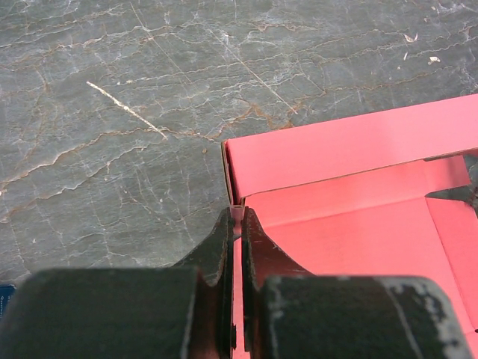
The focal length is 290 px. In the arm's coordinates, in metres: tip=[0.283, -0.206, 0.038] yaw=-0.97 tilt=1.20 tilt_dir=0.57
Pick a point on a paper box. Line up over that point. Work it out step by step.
Paper box: at (336, 190)
Spot straight below the gripper: (238, 218)
Offset right in the image ≈ 0.063 m
Offset up in the image ≈ 0.022 m
Image right, in the arm's axes = (cos(yaw), sin(yaw)) = (cos(-0.97), sin(-0.97)) = (0.565, -0.825)
Image up, in the arm's axes = (-sin(yaw), cos(yaw)) = (0.825, 0.565)
Move = offset right * image right + offset up * image up = 0.063 * (0.565, -0.825) + 0.022 * (0.825, 0.565) = (0.054, -0.040) m
Goal = tip + move = (0.283, -0.206) + (0.054, -0.040) = (0.337, -0.246) m
Length of the move = sqrt(0.054^2 + (-0.040)^2) = 0.067 m
Lined up before moving (within 0.02 m)? 0.067 >= 0.02, so no
